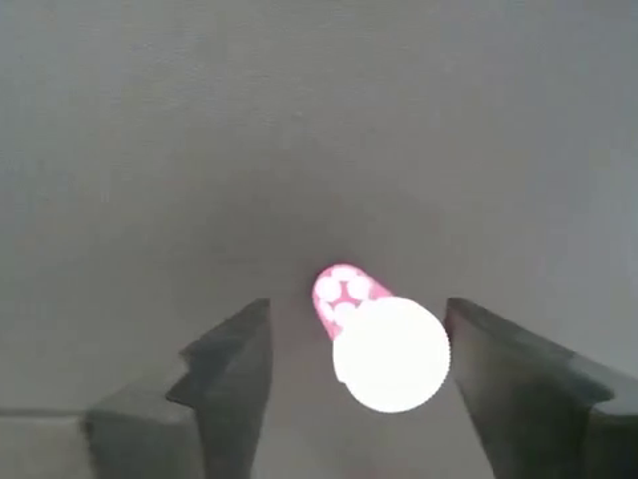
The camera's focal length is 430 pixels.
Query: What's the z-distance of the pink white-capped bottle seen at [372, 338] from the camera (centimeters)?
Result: It's 10.1 cm away.
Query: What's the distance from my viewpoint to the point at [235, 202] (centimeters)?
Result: Estimated at 14.7 cm.
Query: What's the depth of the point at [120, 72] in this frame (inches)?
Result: The point at [120, 72] sits about 5.3 in away.
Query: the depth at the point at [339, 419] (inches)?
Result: 6.6 in.
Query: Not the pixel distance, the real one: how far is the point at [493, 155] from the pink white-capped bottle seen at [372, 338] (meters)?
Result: They're about 0.101 m apart.
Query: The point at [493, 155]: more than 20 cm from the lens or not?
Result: no
